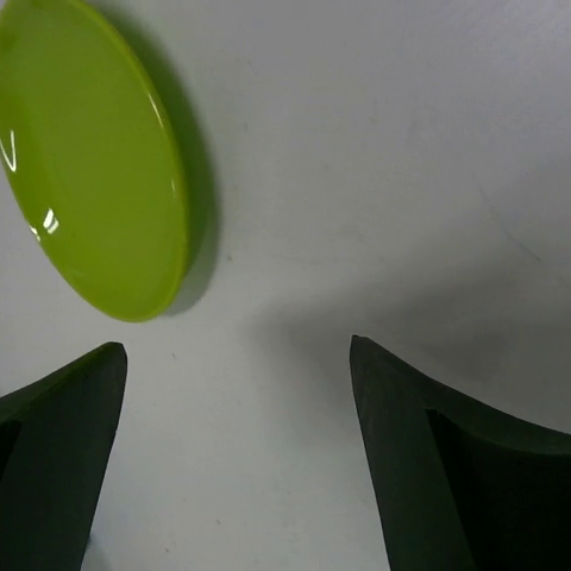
* **required lateral move for the lime green plate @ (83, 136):** left
* **depth of the lime green plate:** 0.219 m
